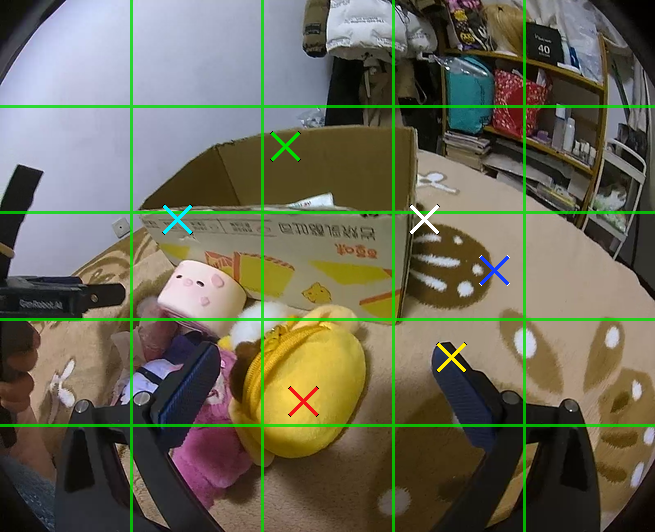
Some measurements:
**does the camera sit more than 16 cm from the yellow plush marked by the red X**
No.

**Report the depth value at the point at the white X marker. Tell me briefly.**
Somewhere near 28.4 cm.

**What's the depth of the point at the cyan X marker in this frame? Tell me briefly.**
Estimated at 17.4 cm.

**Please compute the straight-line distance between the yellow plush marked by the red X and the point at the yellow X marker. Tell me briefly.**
Just about 7.8 cm.

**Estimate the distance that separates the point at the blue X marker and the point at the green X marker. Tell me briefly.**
Looks like 26.1 cm.

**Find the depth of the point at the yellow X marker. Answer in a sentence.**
I'd say 8.7 cm.

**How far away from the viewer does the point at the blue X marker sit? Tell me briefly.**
Roughly 21.8 cm from the viewpoint.

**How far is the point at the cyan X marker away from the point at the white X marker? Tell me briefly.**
roughly 26.2 cm

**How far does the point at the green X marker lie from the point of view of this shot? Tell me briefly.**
Depth: 25.6 cm.

